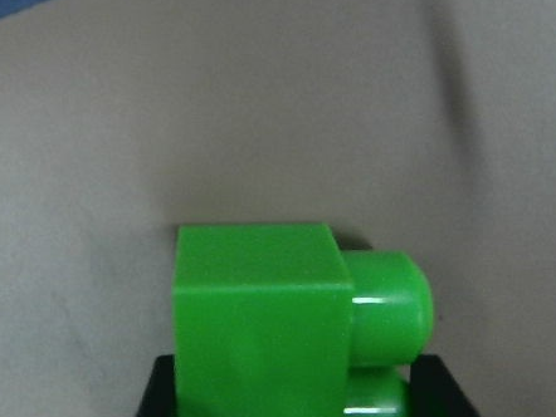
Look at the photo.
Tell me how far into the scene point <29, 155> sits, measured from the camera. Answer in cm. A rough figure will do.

Maybe 14 centimeters.

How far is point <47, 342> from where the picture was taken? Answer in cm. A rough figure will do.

16 centimeters.

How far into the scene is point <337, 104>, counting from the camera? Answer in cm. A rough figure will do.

I'd estimate 14 centimeters.

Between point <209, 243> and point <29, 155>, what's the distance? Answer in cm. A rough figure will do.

Close to 5 centimeters.

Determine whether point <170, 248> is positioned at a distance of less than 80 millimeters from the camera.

no

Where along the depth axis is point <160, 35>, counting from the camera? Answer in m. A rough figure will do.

It's 0.13 meters away.

